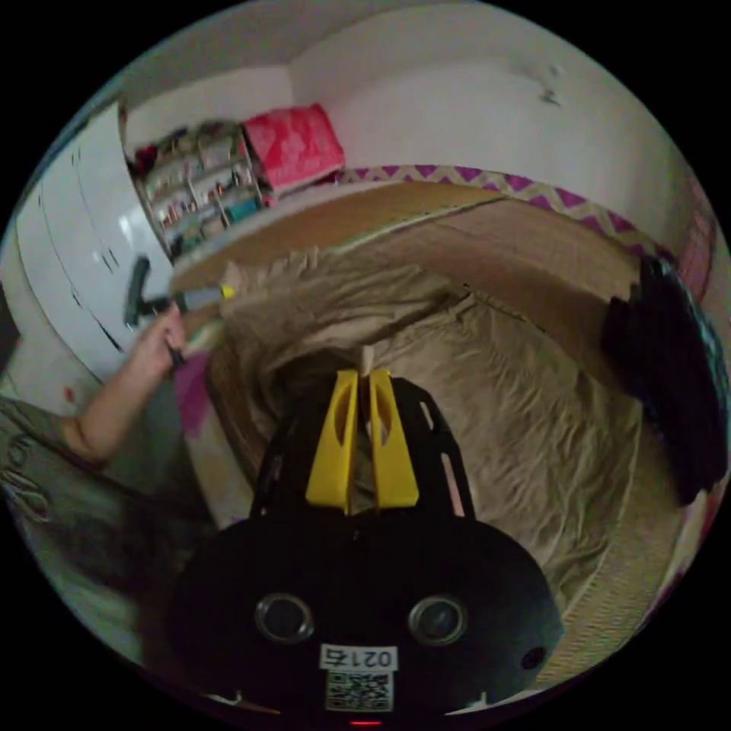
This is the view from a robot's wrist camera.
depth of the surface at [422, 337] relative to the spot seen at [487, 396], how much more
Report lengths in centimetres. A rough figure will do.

7

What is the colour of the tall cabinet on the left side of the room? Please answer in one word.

White

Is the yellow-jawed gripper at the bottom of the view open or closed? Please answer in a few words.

Nearly closed

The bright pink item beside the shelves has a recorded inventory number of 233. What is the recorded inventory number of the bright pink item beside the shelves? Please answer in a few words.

Inventory number 233

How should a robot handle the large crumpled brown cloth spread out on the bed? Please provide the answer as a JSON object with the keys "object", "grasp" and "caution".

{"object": "brown cloth", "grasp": "pinch a raised fold or an edge between the jaws", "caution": "lift slowly to avoid snagging or dragging the fabric"}

